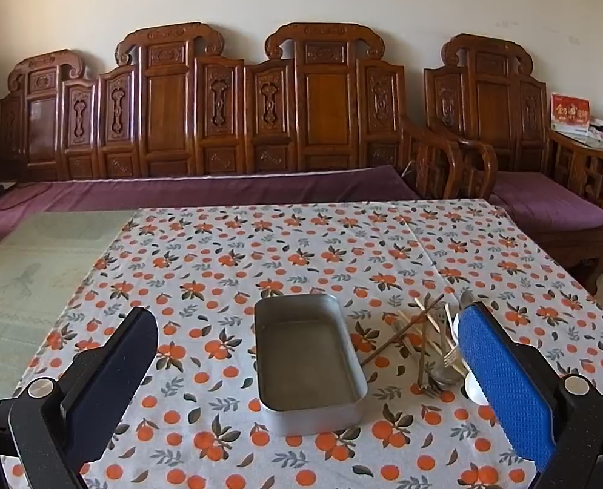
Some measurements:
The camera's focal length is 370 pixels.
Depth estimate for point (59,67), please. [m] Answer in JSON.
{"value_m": 1.39}
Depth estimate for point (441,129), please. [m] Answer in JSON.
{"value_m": 1.44}
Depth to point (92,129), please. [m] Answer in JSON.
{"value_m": 1.50}
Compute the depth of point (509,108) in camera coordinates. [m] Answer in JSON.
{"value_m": 1.52}
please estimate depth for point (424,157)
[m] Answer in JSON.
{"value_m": 1.29}
